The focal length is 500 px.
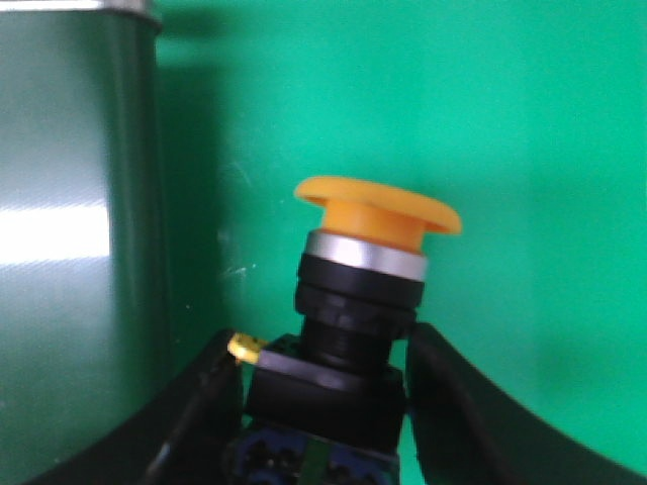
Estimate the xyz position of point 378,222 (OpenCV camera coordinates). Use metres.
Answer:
(0.012, -0.002, 0.104)

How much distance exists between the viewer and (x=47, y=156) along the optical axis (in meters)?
0.121

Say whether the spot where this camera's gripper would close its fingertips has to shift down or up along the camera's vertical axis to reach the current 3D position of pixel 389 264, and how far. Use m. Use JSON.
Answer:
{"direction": "up", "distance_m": 0.025}

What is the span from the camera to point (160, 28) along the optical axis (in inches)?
5.49

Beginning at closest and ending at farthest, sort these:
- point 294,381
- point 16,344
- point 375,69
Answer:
point 294,381 → point 16,344 → point 375,69

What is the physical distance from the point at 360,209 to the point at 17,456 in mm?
100

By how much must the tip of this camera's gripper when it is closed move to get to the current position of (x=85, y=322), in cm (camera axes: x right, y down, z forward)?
(-6.0, -1.0, 0.5)

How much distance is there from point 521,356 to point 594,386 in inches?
1.39

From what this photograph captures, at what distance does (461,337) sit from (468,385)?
0.122 m

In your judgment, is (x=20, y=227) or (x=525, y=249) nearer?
(x=20, y=227)

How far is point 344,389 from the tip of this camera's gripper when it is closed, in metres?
0.022

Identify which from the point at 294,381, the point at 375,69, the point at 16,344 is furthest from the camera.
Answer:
the point at 375,69

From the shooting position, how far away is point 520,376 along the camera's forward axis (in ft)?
0.677

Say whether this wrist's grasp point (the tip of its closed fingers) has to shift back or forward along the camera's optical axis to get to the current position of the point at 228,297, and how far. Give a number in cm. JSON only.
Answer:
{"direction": "forward", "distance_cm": 7.5}

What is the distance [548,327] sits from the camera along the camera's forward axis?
20.8cm

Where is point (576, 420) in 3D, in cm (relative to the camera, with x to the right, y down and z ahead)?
(10.7, 7.9, 20.9)

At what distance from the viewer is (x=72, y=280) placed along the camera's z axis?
12.1 centimetres

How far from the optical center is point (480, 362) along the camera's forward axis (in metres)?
0.204

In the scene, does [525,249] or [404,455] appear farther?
[525,249]

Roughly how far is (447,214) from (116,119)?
0.274 ft

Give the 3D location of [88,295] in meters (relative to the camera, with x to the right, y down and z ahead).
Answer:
(-0.056, 0.016, 0.122)

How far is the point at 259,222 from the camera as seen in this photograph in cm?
19.3

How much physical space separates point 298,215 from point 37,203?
95 millimetres

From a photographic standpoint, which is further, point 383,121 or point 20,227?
point 383,121

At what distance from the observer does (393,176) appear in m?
0.200

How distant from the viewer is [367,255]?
0.330ft

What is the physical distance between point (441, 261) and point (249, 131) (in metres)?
0.092
